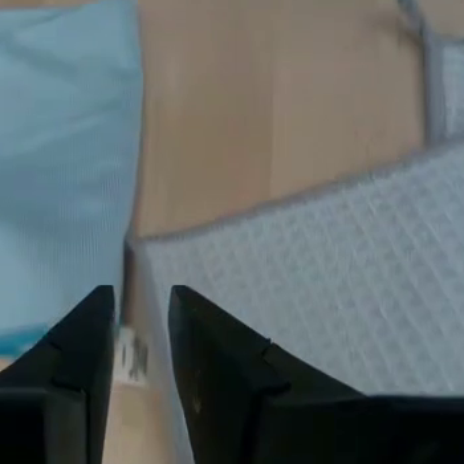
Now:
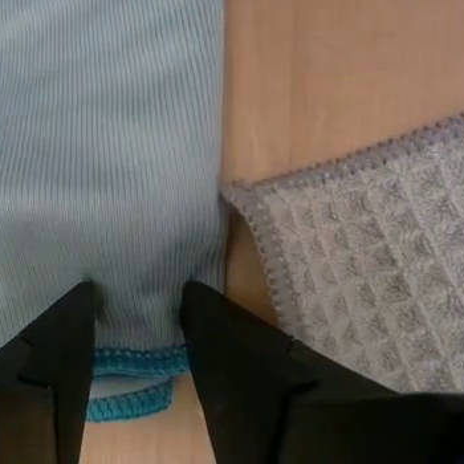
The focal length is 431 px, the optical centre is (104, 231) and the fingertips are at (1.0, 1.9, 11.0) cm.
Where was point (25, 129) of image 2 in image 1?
[27, 198]
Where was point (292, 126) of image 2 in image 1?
[166, 210]
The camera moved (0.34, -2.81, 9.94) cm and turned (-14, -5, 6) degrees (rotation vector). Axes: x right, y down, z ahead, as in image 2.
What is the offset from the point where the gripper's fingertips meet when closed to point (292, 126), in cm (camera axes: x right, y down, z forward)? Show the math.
Match in image 1: (166, 210)
Lens distortion: small
With the camera's turn undone = (166, 210) rotated by (14, 5, -6) degrees = (200, 91)
Shift in x = 200 - 292 = -92 px
Pixels from centre = 200 - 104 = 96 px
Depth = (focal length * move right - pixels from centre * move ahead) / shift = (431 * 0.34 - 96 * 9.94) / (-92) = (146.54 - 954.24) / (-92) = -807.7 / (-92) = 8.8 cm
Right of the camera = (x - centre x) * depth / focal length = (292 - 104) * 8.8 / 431 = 3.8 cm
Down from the camera = (y - centre y) * depth / focal length = (126 - 231) * 8.8 / 431 = -2.1 cm
From the fingertips = (right, down, depth) - fingertips = (3.8, -2.1, 8.8) - (1.0, 1.9, 11.0) = (2.8, -4.0, -2.2) cm
Is that point where the fingertips would close? no
